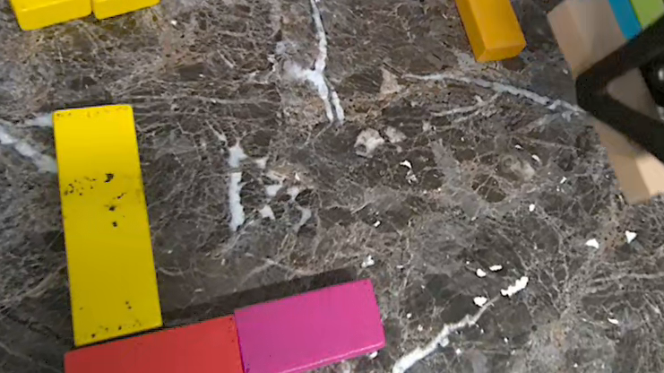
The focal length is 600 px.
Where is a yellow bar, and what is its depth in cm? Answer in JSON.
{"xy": [109, 255], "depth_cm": 23.3}
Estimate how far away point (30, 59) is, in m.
0.264
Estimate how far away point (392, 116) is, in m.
0.323
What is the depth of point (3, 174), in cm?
24.3
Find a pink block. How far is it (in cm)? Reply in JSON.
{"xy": [306, 331], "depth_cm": 24.9}
